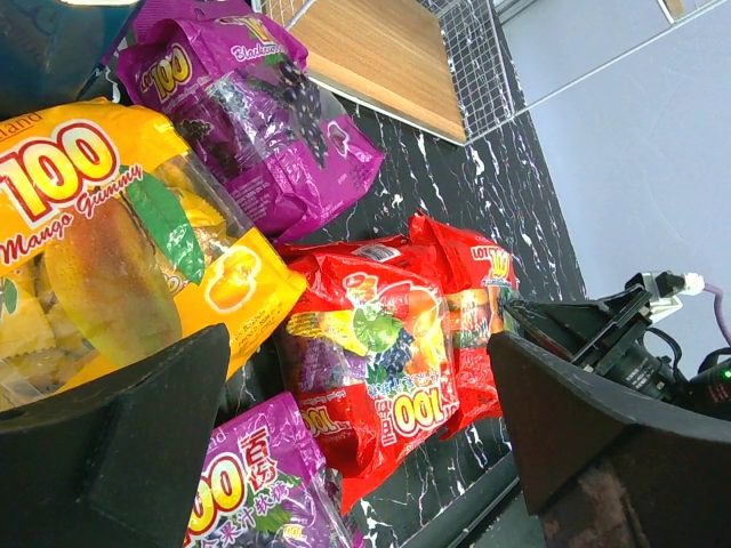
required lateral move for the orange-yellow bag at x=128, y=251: left
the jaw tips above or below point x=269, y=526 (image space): above
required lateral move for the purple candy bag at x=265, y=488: left
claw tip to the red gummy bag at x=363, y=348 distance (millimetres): 149
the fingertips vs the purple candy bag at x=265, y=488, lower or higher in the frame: higher
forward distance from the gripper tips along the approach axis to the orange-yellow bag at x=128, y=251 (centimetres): 5.5
